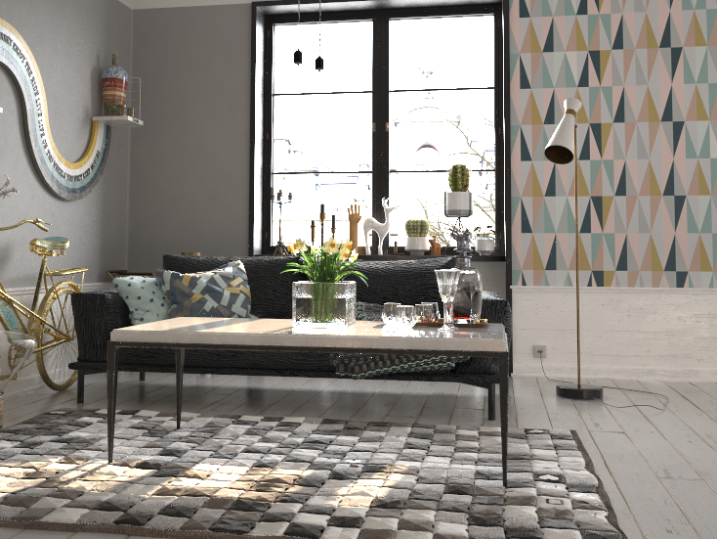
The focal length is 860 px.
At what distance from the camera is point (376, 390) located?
516cm

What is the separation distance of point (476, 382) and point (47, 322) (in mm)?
2360

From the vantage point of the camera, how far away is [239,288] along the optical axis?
191 inches

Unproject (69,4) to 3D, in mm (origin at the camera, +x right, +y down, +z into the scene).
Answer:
(-1851, -1693, 5355)

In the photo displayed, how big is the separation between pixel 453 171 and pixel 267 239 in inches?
57.6

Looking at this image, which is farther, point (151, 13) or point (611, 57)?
point (151, 13)

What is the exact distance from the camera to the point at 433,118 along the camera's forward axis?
36.8m

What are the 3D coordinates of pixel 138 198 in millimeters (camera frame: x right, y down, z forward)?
(-1624, -524, 6296)

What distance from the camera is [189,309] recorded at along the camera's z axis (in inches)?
184

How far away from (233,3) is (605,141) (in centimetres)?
280

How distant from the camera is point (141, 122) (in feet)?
19.2

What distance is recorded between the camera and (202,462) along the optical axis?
128 inches

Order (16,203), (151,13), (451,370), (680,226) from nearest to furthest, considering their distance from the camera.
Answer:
(451,370)
(16,203)
(680,226)
(151,13)

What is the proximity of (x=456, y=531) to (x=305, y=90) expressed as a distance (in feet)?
119

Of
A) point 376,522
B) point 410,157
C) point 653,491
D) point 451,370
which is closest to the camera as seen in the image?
point 376,522

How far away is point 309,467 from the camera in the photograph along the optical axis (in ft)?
10.6

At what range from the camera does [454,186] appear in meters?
5.91

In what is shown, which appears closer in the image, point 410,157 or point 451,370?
point 451,370

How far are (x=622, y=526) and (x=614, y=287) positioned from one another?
10.8 feet

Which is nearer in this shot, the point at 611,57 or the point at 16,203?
the point at 16,203

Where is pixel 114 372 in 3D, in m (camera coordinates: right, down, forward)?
(-0.90, 0.38, 3.20)

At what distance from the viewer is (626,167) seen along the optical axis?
18.9ft

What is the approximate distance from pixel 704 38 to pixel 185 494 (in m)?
4.59
